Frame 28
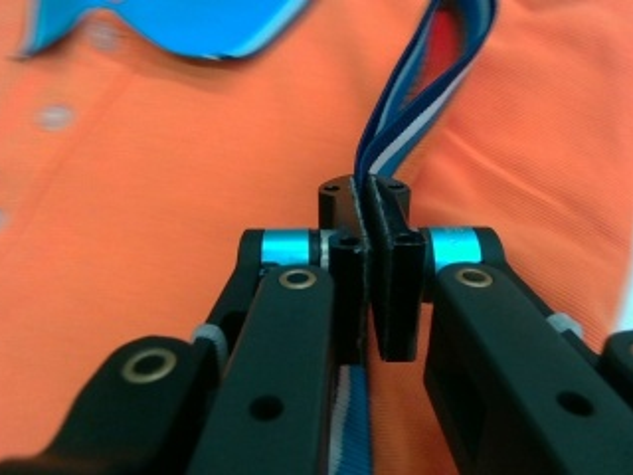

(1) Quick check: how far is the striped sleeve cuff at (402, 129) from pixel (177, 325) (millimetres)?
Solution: 87
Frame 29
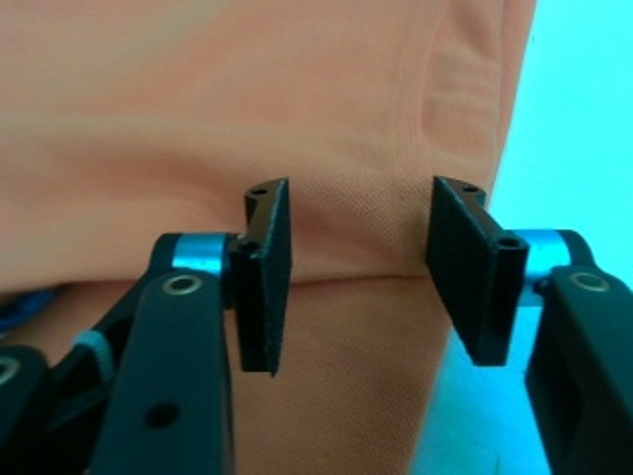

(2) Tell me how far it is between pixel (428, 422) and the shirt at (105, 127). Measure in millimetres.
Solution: 123
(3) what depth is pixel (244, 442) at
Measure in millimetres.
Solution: 109
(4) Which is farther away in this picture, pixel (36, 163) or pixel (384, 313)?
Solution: pixel (36, 163)
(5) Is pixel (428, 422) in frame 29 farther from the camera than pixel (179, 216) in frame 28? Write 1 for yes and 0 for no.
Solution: 0
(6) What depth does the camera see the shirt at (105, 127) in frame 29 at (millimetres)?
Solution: 132
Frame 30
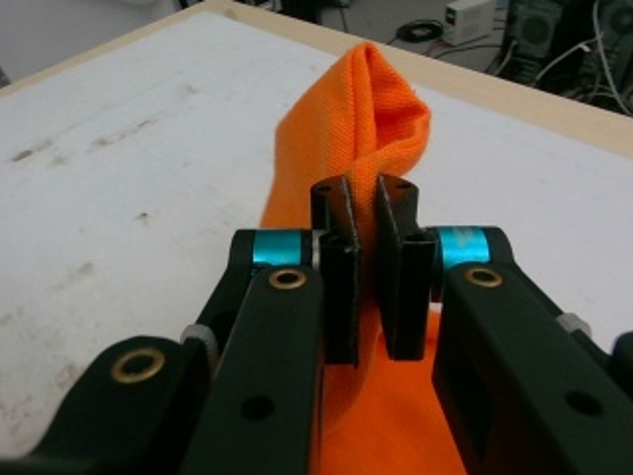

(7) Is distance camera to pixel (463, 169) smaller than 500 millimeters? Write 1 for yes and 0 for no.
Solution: 1
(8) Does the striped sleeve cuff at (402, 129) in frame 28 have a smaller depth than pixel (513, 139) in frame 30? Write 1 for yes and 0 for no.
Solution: 1
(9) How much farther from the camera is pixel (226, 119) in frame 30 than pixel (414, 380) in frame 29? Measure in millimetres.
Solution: 281
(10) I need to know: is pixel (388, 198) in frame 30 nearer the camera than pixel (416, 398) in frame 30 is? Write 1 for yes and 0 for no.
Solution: 1
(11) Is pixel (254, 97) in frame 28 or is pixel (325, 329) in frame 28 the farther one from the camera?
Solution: pixel (254, 97) in frame 28
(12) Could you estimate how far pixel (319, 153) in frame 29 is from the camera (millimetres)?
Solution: 124
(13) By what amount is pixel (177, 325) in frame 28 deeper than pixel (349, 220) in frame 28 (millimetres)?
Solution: 30
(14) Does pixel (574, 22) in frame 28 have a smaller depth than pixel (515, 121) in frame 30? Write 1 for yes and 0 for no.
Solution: 1
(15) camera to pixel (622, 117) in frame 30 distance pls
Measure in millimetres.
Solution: 311
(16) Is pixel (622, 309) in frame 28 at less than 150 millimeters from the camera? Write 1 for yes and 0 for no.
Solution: 1
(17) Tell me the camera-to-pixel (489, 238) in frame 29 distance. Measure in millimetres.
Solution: 79
